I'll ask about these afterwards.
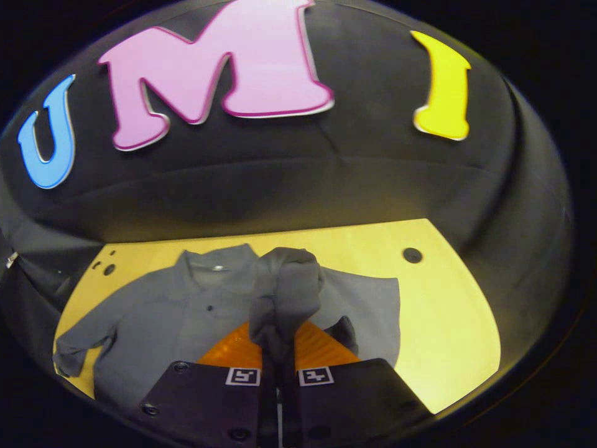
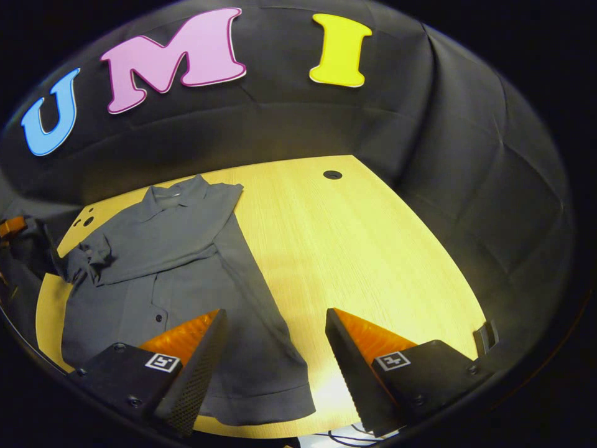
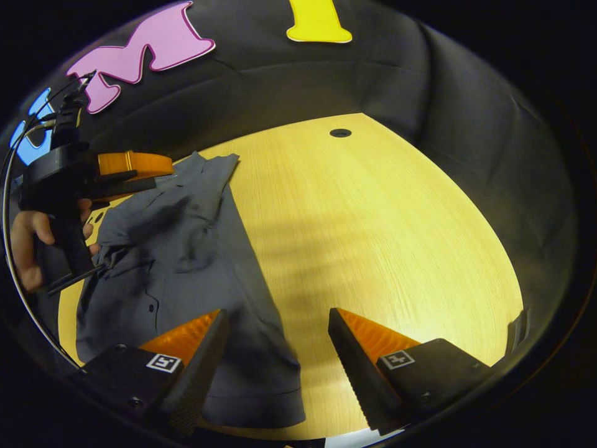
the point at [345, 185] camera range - 332 mm
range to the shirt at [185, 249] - 259 mm
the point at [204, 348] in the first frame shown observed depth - 250 mm
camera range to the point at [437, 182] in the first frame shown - 405 mm
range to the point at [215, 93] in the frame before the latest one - 356 mm
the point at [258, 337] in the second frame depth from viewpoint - 228 mm
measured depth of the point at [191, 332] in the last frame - 93 mm
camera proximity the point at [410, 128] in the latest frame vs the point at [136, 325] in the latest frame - The point at [136, 325] in the latest frame
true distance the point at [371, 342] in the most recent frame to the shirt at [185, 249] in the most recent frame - 273 mm
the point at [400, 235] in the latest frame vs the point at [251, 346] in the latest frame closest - The point at [251, 346] in the latest frame
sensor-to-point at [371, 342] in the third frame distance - 88 mm
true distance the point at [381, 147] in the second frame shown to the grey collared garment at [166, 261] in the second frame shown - 755 mm
